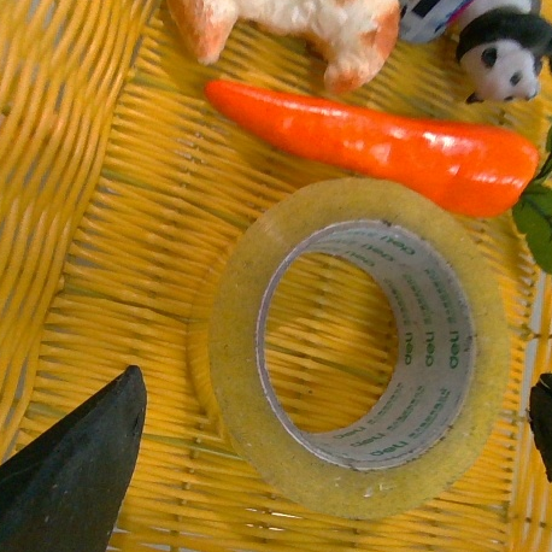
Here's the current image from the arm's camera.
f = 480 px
**Gust hitting the yellow basket at (24, 232) on its outward-facing side: would it move right or left in the photo?
Options: right | left**
right

**Is the yellow basket at (24, 232) neither right of the centre nor in the exact middle of the photo?
Options: yes | no**
yes

